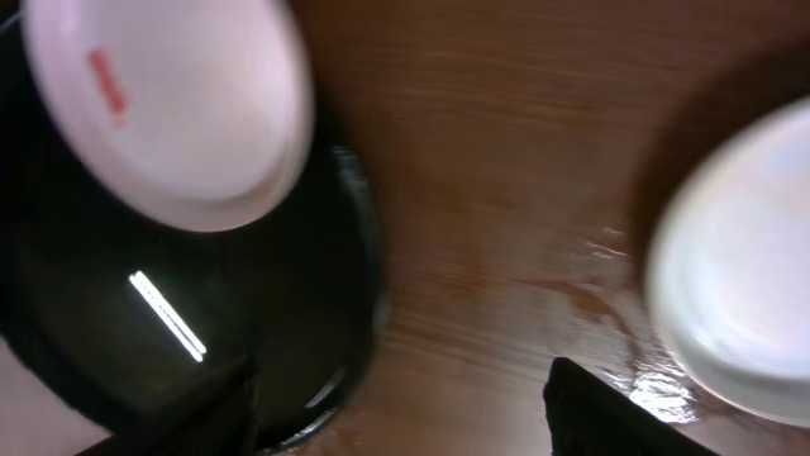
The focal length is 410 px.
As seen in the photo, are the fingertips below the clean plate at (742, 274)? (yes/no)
yes
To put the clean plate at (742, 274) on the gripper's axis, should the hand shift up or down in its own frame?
down
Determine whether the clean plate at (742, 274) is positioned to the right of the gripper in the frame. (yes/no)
yes
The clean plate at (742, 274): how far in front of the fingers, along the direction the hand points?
0.137 m
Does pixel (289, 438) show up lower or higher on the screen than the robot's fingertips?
lower
